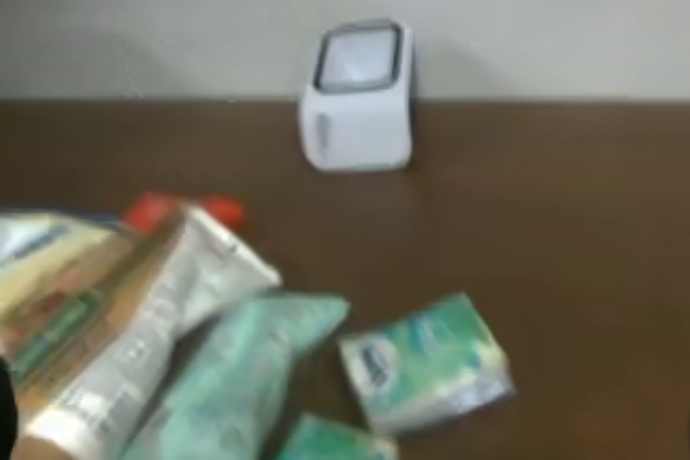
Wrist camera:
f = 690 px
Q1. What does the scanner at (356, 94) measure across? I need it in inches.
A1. 3.6 in.

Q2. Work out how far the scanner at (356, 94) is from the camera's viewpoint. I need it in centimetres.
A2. 56.1 cm.

